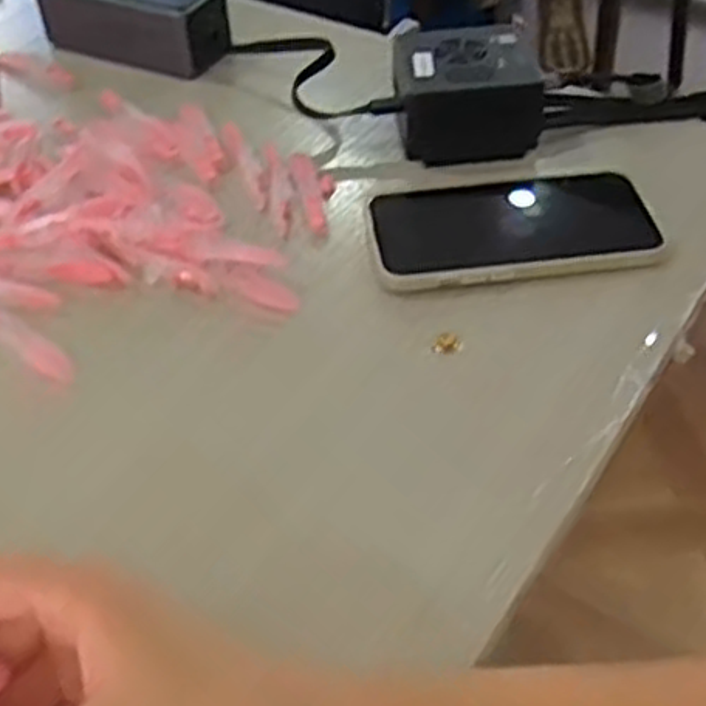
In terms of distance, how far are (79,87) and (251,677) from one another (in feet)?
1.514

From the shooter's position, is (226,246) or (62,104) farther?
(62,104)

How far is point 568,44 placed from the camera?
6.107 ft

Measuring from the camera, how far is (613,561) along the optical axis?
4.099ft

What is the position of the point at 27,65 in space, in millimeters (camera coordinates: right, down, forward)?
(-216, -190, 654)

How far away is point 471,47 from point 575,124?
7.7 centimetres

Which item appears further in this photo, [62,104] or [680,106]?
[62,104]

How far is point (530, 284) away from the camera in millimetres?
480

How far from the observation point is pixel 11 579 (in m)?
0.280

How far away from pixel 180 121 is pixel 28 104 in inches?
4.26

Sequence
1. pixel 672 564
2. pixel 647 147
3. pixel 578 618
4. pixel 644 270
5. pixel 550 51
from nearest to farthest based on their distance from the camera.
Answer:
pixel 644 270 < pixel 647 147 < pixel 578 618 < pixel 672 564 < pixel 550 51

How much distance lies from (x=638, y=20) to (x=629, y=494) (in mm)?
1300

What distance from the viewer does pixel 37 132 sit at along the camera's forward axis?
22.77 inches

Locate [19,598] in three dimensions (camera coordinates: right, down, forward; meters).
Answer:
(-0.092, 0.068, 0.281)

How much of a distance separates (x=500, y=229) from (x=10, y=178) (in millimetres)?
270

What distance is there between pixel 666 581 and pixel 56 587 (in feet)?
3.493

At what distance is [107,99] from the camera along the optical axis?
2.011 ft

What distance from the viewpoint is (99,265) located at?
0.501 m

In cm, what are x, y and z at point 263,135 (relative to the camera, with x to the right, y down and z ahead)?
(-5.2, -12.7, 57.7)

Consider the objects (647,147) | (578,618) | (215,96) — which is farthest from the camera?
(578,618)

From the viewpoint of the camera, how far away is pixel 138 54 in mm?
644

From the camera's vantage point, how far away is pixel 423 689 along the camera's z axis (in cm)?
29.7

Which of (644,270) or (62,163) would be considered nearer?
(644,270)
